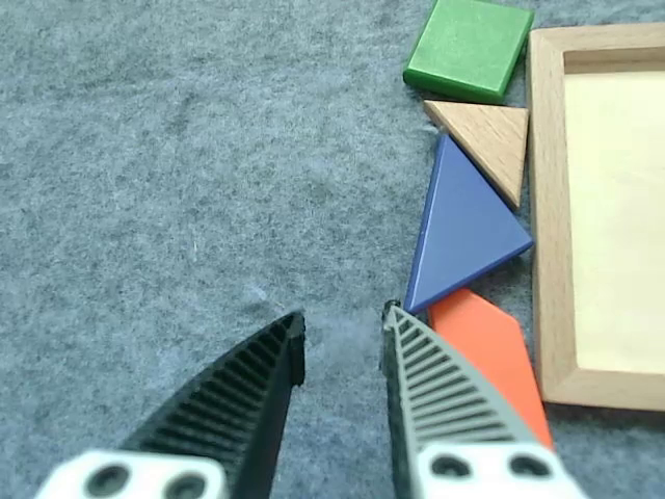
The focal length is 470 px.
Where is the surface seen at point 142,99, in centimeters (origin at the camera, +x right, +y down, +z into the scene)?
(-7.8, -6.3, 19.5)

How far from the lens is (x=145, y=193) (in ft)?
0.602

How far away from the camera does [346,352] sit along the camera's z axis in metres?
0.153

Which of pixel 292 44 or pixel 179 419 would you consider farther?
pixel 292 44

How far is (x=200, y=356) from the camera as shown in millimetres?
161

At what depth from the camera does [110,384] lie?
166mm

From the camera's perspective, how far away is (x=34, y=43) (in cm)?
21.5

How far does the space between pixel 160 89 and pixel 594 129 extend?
0.163 meters

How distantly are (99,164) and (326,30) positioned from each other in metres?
0.106

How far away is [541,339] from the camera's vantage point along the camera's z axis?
13.5 centimetres

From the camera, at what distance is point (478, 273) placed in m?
0.138

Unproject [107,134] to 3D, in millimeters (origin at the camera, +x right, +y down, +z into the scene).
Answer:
(-93, -48, 195)

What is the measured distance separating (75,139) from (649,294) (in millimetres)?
218

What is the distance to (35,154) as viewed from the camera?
201 millimetres

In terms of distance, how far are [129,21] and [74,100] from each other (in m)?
0.042

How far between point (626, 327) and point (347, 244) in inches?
3.44

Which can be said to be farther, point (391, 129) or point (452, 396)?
point (391, 129)

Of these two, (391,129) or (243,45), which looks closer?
(391,129)

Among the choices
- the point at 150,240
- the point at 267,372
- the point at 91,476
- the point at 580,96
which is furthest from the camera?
the point at 150,240

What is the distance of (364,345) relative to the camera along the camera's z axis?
0.153 metres

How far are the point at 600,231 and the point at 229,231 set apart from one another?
0.402 ft

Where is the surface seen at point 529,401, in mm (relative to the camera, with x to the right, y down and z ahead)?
(54, 41, 129)

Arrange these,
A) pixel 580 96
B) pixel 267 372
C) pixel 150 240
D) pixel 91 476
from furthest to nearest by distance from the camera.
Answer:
pixel 150 240 > pixel 580 96 > pixel 267 372 > pixel 91 476
